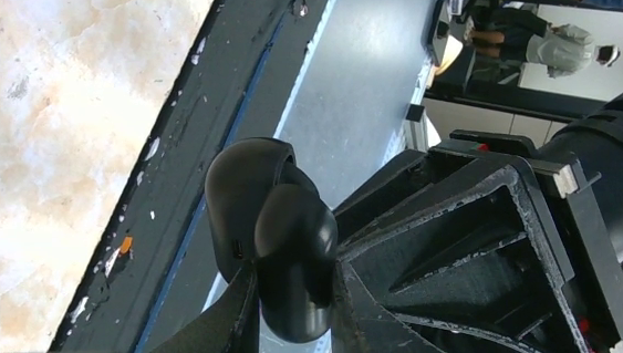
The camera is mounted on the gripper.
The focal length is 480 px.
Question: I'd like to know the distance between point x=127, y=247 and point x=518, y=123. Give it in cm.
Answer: 463.1

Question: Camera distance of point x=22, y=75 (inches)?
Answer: 7.4

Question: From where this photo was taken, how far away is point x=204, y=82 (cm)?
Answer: 29.3

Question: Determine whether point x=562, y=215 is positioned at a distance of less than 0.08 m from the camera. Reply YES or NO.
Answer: NO

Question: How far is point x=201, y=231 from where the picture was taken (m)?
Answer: 0.320

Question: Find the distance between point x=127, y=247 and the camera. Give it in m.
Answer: 0.263

